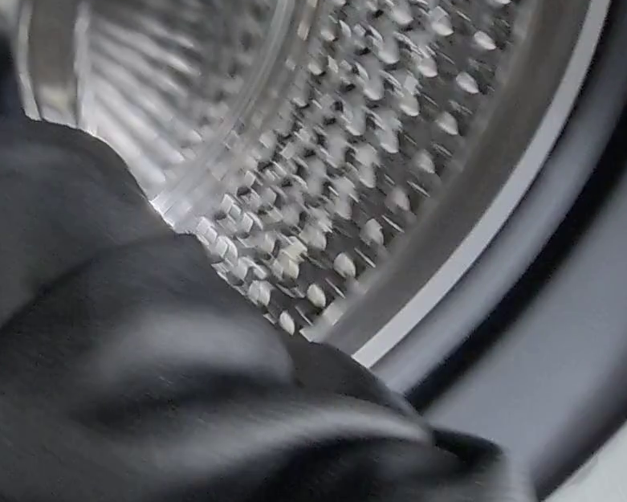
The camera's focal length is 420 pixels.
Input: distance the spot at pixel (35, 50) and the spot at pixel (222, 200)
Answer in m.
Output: ~0.207 m
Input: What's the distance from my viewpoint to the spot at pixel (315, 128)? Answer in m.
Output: ~0.328 m
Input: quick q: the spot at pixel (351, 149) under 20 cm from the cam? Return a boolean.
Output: false
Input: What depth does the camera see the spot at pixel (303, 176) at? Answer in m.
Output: ~0.328 m
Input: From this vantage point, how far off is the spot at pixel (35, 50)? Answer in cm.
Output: ~17.7 cm
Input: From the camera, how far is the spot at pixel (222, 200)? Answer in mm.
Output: ~362 mm
